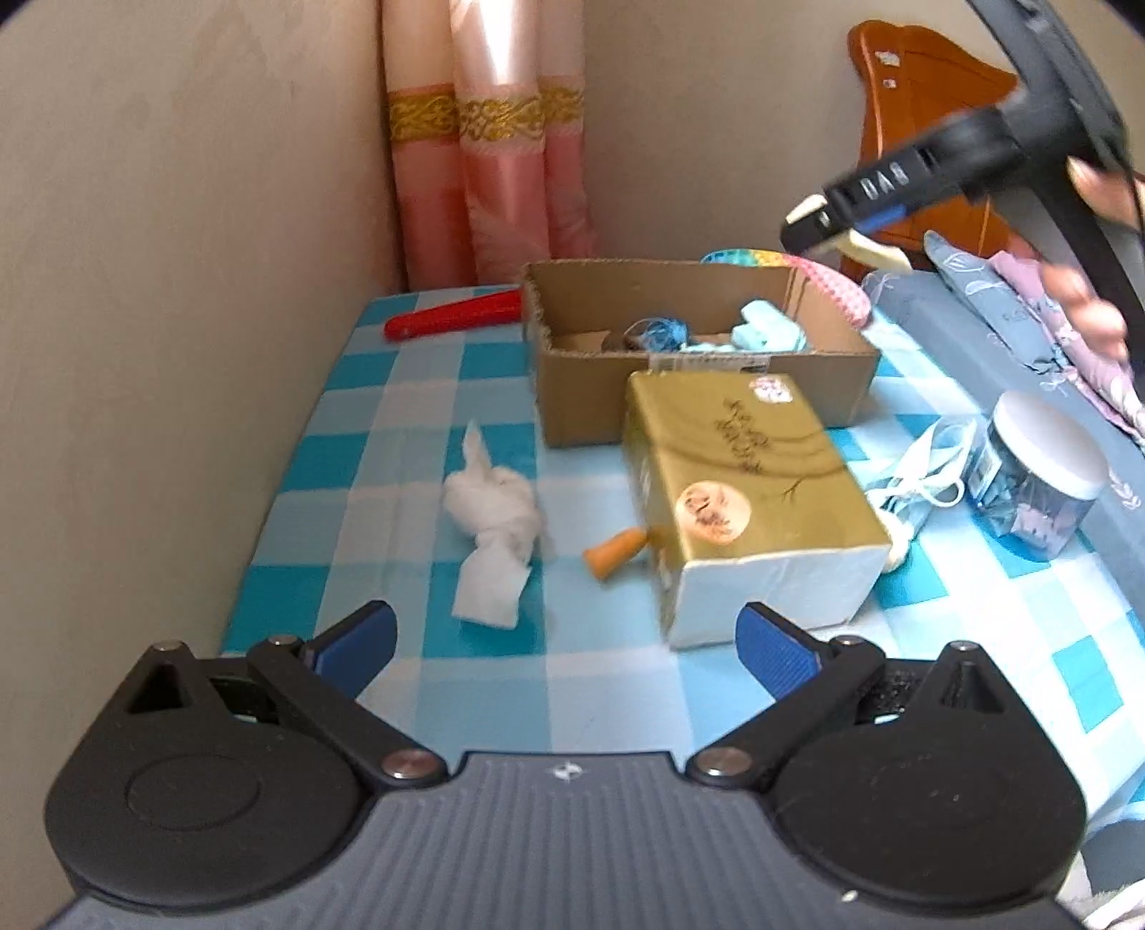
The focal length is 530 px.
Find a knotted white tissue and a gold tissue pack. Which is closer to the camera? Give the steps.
Knotted white tissue: at (494, 530), depth ≈ 24.2 cm
Gold tissue pack: at (744, 487), depth ≈ 21.0 cm
Compare the depths: 21.0 < 24.2
Closer: gold tissue pack
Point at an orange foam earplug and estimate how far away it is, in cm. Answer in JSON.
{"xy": [613, 555], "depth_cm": 24.5}
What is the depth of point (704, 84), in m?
0.881
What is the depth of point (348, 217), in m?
0.430
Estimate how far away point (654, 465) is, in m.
0.232
